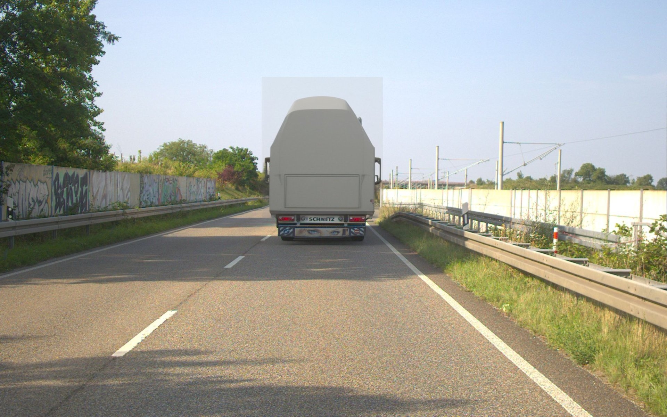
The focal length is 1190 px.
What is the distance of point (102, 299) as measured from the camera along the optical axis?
16.0 meters

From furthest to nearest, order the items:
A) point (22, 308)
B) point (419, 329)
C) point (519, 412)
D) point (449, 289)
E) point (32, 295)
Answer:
point (449, 289), point (32, 295), point (22, 308), point (419, 329), point (519, 412)

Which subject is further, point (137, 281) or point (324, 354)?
point (137, 281)

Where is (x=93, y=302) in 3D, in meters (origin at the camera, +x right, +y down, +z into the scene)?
(-3.07, 1.26, 15.37)

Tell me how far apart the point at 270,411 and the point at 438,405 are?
1194 mm

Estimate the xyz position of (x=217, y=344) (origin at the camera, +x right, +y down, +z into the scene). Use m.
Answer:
(-1.10, 1.34, 11.47)

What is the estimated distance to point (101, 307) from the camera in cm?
1490

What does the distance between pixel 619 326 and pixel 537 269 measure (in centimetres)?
360

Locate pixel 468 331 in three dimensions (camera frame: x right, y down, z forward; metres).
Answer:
(1.46, 1.35, 12.67)

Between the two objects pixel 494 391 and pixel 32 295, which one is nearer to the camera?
pixel 494 391

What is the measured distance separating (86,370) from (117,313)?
172 inches

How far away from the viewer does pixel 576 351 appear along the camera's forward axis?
10042 mm

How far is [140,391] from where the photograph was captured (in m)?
8.74

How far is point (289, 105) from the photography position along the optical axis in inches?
1202

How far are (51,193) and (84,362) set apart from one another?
28.0 metres

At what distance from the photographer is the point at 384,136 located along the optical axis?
30.9 meters

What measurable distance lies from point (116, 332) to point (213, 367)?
102 inches

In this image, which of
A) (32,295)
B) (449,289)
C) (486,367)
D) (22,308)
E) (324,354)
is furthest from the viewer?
(449,289)

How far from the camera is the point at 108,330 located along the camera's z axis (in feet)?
40.7

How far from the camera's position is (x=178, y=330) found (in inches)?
489

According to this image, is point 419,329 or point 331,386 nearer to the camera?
point 331,386

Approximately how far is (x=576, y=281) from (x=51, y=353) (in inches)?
219

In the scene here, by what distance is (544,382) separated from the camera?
9.39 m
